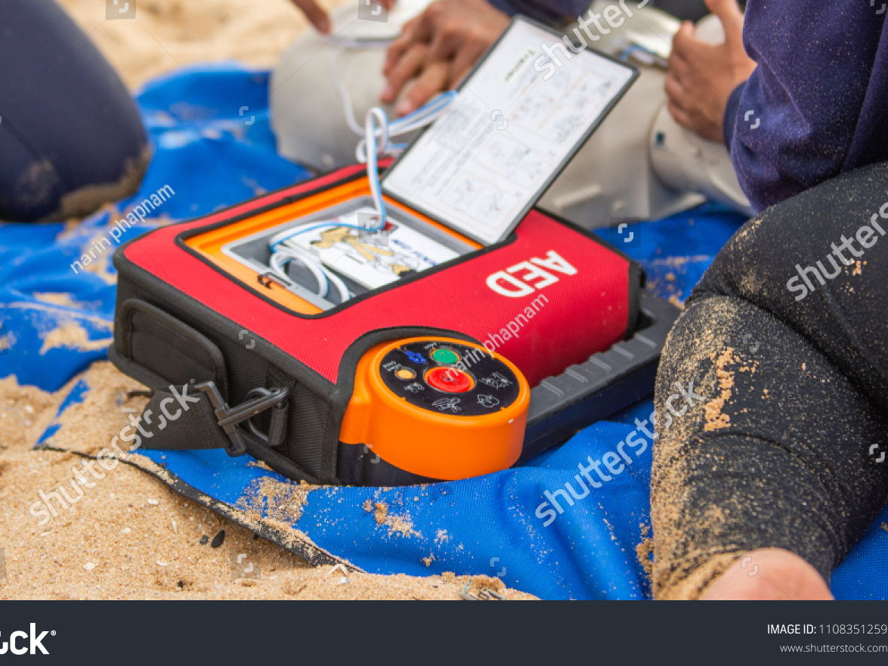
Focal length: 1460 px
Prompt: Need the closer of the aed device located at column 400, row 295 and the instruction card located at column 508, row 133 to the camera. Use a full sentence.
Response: Weighing the aed device located at column 400, row 295 against the instruction card located at column 508, row 133 for camera distance, the nearer is the aed device.

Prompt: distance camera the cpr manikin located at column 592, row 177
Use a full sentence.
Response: Looking through the camera, the cpr manikin located at column 592, row 177 is about 111.0 cm away.

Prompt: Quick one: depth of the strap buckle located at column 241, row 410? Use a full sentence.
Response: The strap buckle located at column 241, row 410 lies at roughly 81.5 cm from the camera.

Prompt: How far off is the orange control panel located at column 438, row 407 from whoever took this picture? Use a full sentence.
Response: The orange control panel located at column 438, row 407 lies at roughly 79.6 cm from the camera.

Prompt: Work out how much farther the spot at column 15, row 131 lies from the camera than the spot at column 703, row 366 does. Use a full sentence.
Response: Compared with the spot at column 703, row 366, the spot at column 15, row 131 is farther from the lens by 42.6 cm.

